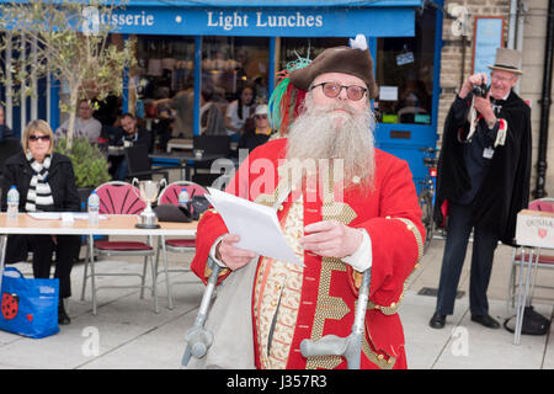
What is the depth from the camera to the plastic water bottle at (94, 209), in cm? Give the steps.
Edge pixels: (94, 190), (92, 224)
Physical size across the view: about 24.7 cm
Apparent size = sqrt((94 - 92)^2 + (224 - 190)^2) = 34 px
Focal length: about 810 px
Depth = focal length * physical size / apparent size = 810 * 24.7 / 34 = 588.4 cm
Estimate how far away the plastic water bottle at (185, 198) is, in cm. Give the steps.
Edge pixels: (185, 187), (185, 208)
Physical size across the view: about 17.2 cm
Apparent size = 208 - 187 = 21 px
Depth = focal length * physical size / apparent size = 810 * 17.2 / 21 = 663.4 cm
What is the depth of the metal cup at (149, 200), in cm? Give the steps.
Edge pixels: (150, 180), (149, 228)
Physical size across the view: about 37.7 cm
Apparent size = sqrt((150 - 149)^2 + (228 - 180)^2) = 48 px
Depth = focal length * physical size / apparent size = 810 * 37.7 / 48 = 636.2 cm
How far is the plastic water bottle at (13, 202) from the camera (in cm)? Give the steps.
Edge pixels: (13, 185), (13, 218)
Physical size across the view: about 24.1 cm
Apparent size = 218 - 185 = 33 px
Depth = focal length * physical size / apparent size = 810 * 24.1 / 33 = 591.5 cm
